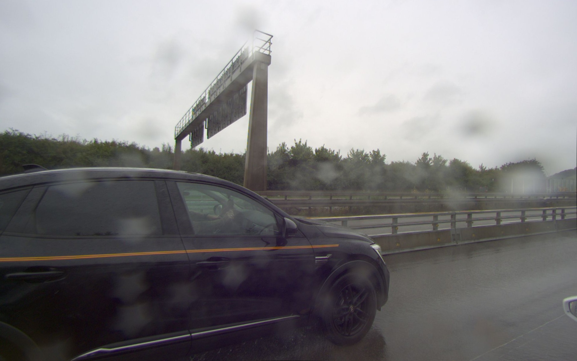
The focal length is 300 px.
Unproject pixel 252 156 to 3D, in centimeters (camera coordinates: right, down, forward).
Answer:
(-184, -118, 1415)

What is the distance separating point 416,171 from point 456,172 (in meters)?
13.6

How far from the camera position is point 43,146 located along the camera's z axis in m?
31.7

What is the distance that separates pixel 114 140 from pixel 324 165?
96.5 feet

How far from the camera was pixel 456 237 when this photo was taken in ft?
26.2

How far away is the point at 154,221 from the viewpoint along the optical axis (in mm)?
2803

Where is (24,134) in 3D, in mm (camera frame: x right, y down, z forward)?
(-27471, -4824, 30480)

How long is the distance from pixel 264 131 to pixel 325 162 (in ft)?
110

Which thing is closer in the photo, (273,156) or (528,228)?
(528,228)

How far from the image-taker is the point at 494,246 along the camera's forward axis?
27.6 ft

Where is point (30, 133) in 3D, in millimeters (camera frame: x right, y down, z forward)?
(-28050, -5100, 31891)

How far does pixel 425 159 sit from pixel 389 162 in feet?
24.8

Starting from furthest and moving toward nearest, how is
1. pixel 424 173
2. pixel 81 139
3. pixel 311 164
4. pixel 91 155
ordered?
pixel 424 173, pixel 311 164, pixel 81 139, pixel 91 155

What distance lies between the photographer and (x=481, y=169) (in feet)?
243

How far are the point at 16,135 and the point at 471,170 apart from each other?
76692 millimetres

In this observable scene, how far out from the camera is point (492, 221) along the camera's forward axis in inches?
356

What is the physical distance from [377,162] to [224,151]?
26557mm

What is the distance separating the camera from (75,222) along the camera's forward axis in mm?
2465

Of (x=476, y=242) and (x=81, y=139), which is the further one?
(x=81, y=139)

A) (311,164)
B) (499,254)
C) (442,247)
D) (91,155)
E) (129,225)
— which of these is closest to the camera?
(129,225)

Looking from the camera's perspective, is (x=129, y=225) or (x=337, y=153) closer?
(x=129, y=225)

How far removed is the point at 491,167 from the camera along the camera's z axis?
7416 cm

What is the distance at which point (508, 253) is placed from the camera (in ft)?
28.5
